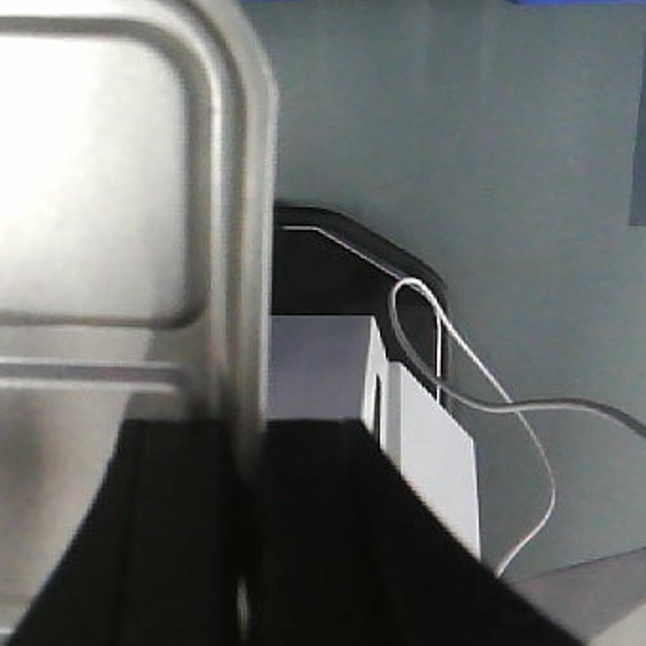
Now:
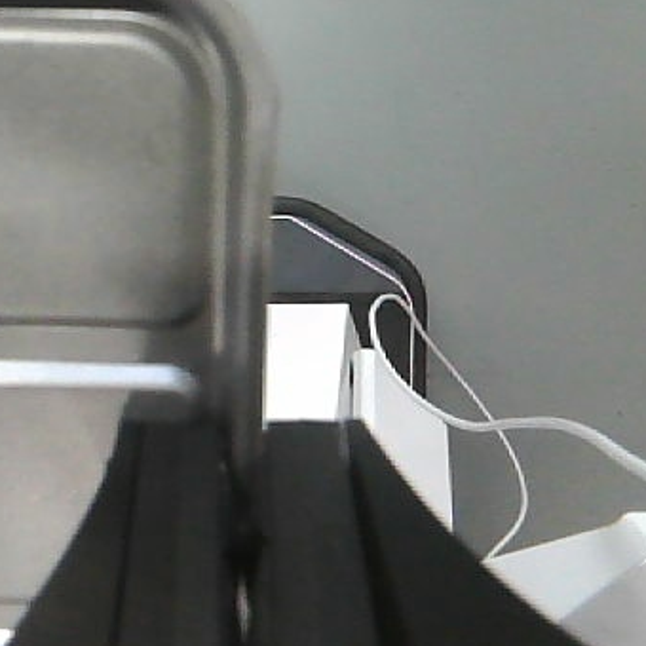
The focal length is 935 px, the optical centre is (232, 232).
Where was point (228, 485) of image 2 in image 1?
on the gripper
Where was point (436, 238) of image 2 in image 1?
[465, 252]
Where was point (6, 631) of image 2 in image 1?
out of view
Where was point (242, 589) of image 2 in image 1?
on the gripper
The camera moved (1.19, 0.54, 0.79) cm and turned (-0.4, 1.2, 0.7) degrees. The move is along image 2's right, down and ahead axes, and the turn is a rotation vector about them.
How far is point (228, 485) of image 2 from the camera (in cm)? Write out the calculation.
Match in image 1: it moves with the camera, so can't triangulate
Depth by eye ≈ 10.7 cm
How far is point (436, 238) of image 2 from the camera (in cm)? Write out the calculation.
Match in image 1: (465, 252)
Lens distortion: small
With the camera's turn undone = (465, 252) rotated by (0.4, -1.2, -0.7) degrees = (444, 243)
Shift in x = 444 − 436 = 8 px, too small to triangulate
Depth by eye ≈ 102.7 cm
